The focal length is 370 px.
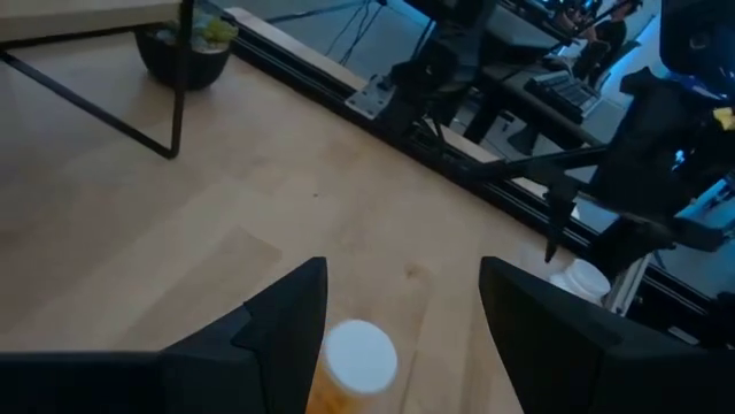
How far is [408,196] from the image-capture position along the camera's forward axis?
0.483 meters

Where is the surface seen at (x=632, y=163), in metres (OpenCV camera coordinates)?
(0.262, -0.047, 0.369)

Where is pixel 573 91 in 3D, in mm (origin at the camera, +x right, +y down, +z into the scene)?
(561, -329, 1020)

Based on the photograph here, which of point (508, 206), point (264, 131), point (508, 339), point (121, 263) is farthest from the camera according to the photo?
point (508, 206)

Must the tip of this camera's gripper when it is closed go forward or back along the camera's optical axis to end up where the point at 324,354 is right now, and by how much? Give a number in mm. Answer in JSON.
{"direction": "forward", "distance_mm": 97}

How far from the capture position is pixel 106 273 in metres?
0.254

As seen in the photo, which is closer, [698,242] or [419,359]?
[419,359]

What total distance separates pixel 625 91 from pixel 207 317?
0.452 metres

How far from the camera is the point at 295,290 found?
8.3cm

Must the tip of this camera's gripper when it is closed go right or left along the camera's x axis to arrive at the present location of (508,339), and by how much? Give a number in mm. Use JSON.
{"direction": "right", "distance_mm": 23}

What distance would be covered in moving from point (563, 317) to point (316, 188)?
36.4 cm

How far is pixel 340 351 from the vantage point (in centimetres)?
21.0

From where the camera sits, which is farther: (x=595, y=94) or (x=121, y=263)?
(x=595, y=94)

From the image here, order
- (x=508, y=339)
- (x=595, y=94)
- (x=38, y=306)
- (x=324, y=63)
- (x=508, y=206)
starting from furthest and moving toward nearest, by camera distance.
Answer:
(x=595, y=94) → (x=324, y=63) → (x=508, y=206) → (x=38, y=306) → (x=508, y=339)

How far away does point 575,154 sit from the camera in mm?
503

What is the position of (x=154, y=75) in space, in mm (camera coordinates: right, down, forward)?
(-252, -157, 430)

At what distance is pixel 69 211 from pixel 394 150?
39.6 cm

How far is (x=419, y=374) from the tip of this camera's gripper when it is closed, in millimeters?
221

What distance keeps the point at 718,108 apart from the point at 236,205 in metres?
0.450

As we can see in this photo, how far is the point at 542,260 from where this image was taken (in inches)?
20.09

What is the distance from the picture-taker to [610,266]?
0.542m

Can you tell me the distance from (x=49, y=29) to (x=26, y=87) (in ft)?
0.710

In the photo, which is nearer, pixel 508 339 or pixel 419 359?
pixel 508 339

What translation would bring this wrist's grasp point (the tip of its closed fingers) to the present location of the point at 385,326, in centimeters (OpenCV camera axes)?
(0.2, 8.0, 21.0)

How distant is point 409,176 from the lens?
1.706ft

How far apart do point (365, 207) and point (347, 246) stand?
0.073 m

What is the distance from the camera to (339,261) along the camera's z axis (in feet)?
1.152
